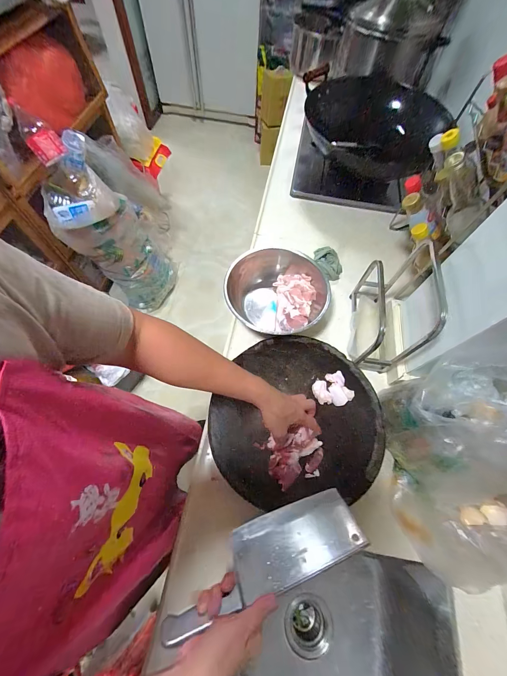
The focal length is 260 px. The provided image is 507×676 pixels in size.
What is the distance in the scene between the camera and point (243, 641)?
0.33 metres

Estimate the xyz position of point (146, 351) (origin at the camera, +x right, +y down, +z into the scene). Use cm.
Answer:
(-14.7, 1.9, 36.4)

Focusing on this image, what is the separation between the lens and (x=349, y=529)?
0.43 metres

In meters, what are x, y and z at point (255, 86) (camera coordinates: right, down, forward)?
(0.014, -1.652, 1.735)

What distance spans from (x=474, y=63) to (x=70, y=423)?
1451 mm

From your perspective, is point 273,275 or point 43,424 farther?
point 273,275

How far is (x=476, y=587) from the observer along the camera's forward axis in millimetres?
423

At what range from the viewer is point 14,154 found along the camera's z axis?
3.321 ft

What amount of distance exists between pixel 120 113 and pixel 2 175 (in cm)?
95.8

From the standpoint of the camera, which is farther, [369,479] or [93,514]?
[369,479]

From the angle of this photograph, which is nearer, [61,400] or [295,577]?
[61,400]

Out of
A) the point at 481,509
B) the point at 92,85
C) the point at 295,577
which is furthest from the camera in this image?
the point at 92,85

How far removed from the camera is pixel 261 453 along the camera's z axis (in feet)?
1.71

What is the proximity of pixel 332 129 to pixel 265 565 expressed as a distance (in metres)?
1.38

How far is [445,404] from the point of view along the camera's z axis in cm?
41.2

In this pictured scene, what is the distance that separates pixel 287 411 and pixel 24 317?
0.37 meters

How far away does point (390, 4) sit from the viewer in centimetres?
72.9

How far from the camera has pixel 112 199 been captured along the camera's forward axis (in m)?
1.21

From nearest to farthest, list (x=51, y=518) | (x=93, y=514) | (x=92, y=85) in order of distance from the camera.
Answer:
(x=51, y=518) < (x=93, y=514) < (x=92, y=85)

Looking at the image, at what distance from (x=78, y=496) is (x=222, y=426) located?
1.122ft

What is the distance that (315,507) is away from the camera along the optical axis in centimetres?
47.3

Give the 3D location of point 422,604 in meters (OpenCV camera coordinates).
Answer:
(0.373, 0.590, 0.583)

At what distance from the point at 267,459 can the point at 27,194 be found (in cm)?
139.9
